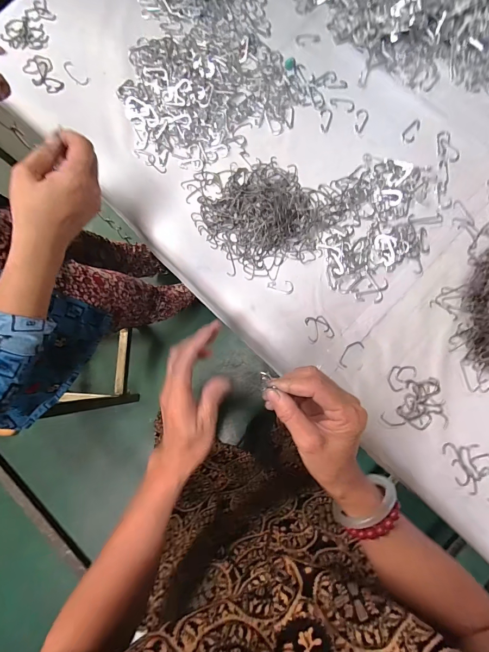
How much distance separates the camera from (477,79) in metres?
0.445

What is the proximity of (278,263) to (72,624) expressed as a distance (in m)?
0.441

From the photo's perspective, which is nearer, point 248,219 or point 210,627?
point 210,627

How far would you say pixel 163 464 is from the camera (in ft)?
1.071

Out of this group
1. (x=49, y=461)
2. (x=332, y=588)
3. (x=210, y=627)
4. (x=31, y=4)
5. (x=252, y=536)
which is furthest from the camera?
(x=49, y=461)

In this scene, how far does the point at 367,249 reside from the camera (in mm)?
437

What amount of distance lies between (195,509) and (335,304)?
36.9 centimetres

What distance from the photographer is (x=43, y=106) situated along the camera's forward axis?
0.486m

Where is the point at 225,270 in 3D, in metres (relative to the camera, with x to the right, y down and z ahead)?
(-0.027, -0.078, 0.446)

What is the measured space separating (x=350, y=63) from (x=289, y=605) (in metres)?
0.656

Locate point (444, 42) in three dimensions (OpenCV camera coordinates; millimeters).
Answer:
(281, -398, 445)

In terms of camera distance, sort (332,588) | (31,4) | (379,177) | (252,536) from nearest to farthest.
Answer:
(332,588) < (252,536) < (379,177) < (31,4)

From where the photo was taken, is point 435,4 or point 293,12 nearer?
point 435,4

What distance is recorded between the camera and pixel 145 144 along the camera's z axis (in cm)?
47.3

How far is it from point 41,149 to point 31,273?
0.386ft

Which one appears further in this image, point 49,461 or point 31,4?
point 49,461

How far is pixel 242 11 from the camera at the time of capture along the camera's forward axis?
1.580ft

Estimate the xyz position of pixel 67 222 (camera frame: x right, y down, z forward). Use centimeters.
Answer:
(-17.3, -10.1, 30.9)

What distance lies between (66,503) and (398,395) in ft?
3.905

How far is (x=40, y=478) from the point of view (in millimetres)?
1072

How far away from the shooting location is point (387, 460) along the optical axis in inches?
16.33

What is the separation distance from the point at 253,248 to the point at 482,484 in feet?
1.390

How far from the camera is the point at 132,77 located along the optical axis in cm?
48.2
